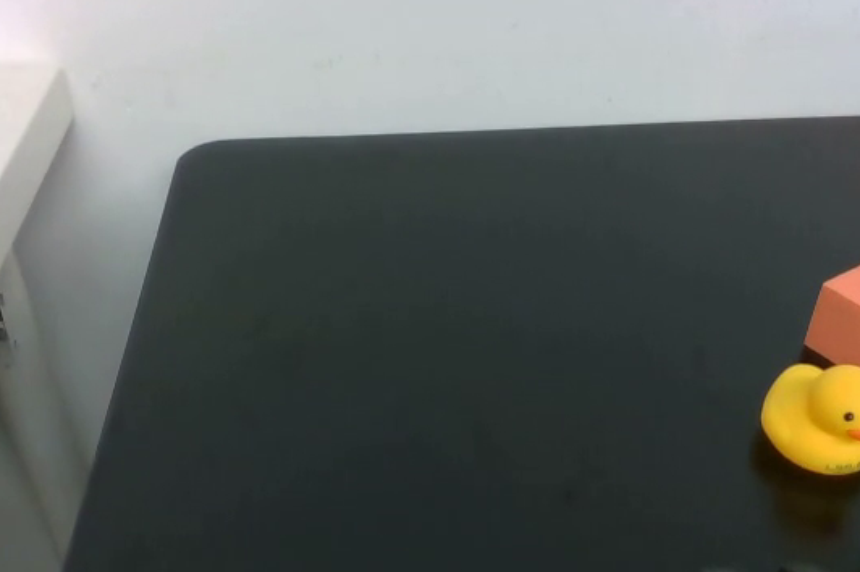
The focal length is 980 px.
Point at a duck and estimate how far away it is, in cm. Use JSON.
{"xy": [826, 417], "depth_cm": 40.7}
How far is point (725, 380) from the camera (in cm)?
46.9
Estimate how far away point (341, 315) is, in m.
0.51
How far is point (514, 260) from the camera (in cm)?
55.0
